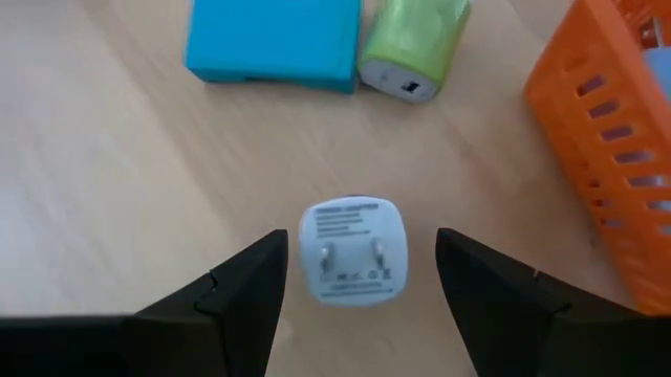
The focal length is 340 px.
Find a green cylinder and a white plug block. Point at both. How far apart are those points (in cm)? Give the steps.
Green cylinder: at (413, 47), depth: about 10.4 cm
White plug block: at (352, 251), depth: about 9.5 cm
Offset in the image plane: about 6.4 cm
Depth offset = 10.4 - 9.5 = 0.9 cm
Straight-line distance = sqrt(offset in the image plane^2 + depth offset^2) = sqrt(6.4^2 + 0.9^2) = 6.5 cm
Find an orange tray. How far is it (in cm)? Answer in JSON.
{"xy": [620, 136], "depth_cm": 8.8}
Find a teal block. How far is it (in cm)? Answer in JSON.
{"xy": [275, 42], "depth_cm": 12.1}
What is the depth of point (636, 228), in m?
0.099
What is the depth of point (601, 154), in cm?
9.8
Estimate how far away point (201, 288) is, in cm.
6.7
